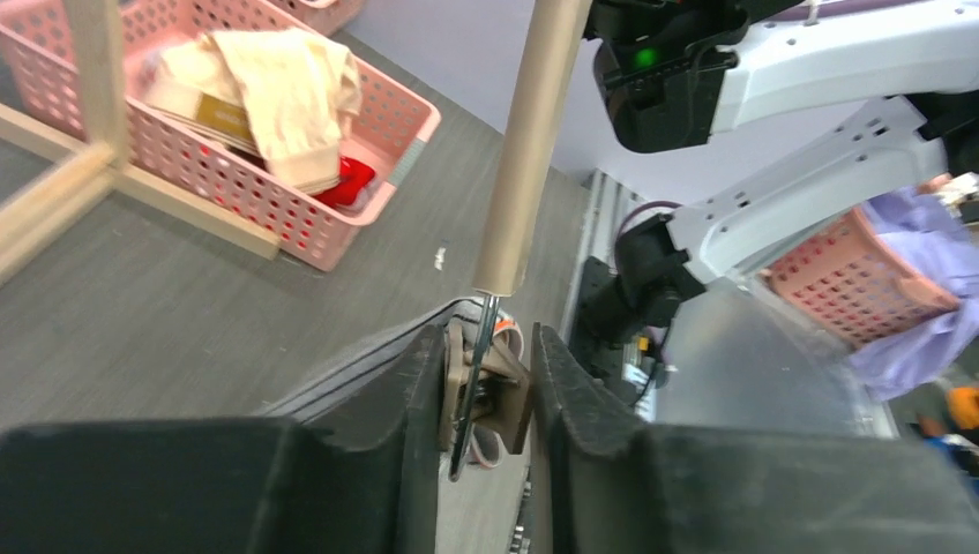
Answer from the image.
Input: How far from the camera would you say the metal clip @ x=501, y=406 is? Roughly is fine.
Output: around 131 mm
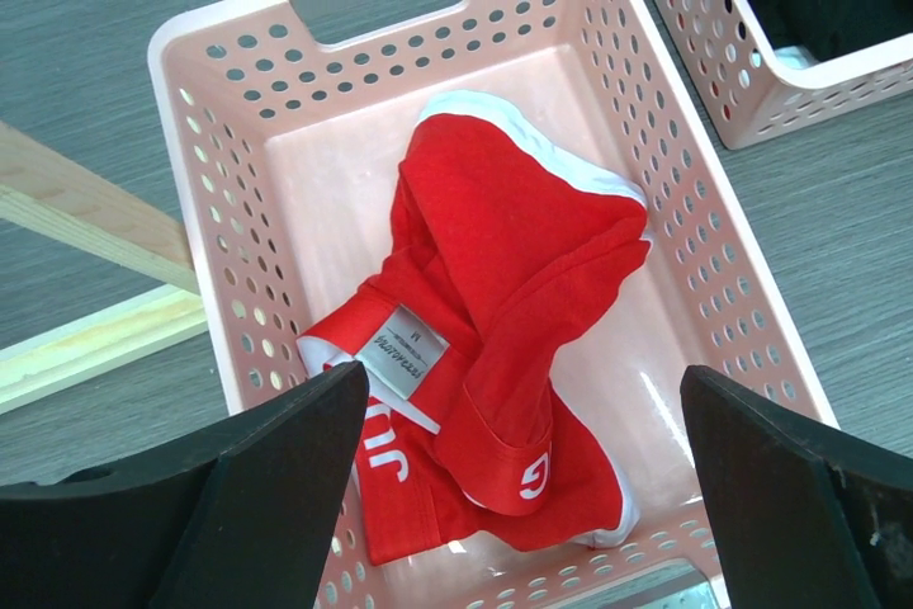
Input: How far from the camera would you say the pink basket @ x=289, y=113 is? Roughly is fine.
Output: around 300 mm
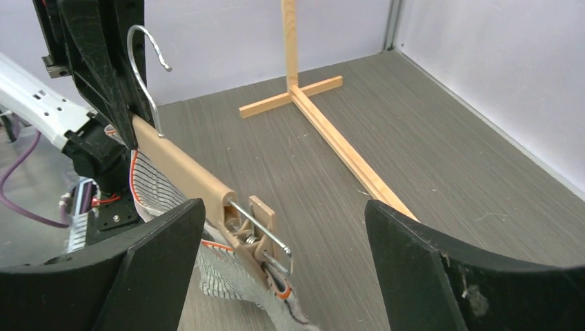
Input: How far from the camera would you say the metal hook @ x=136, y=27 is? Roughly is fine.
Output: around 232 mm
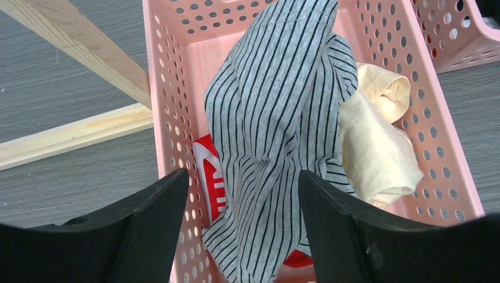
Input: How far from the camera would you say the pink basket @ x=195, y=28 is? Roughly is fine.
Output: around 276 mm
